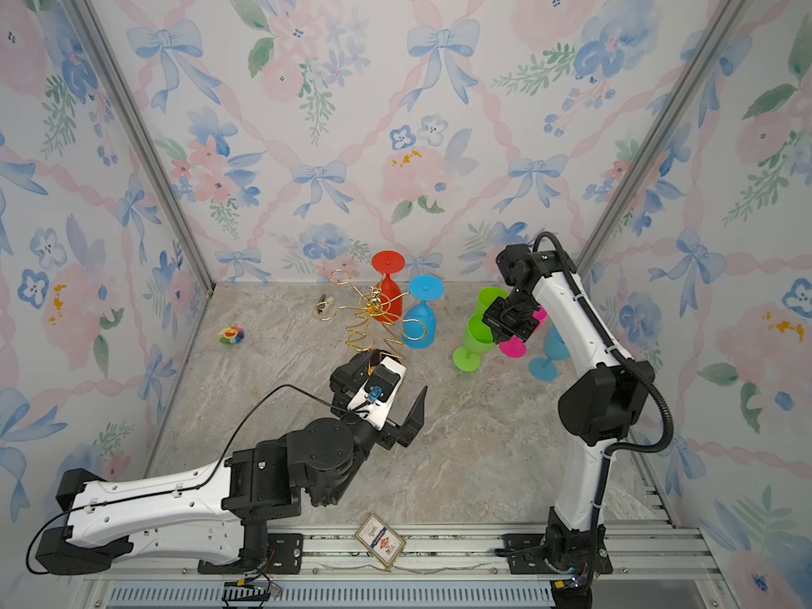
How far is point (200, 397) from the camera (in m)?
0.98
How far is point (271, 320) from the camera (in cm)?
113.2
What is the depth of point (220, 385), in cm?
100.1
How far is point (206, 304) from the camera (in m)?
1.24
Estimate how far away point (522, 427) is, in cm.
93.4
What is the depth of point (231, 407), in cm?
96.4
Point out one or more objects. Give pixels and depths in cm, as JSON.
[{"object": "colourful small toy", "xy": [231, 335], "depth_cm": 108.6}, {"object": "red wine glass", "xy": [386, 263], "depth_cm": 85.4}, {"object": "diamond printed card", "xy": [374, 533], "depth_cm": 76.9}]
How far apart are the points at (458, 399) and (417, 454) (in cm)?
18.6
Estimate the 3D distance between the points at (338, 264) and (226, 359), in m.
0.44
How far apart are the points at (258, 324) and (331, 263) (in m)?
0.30
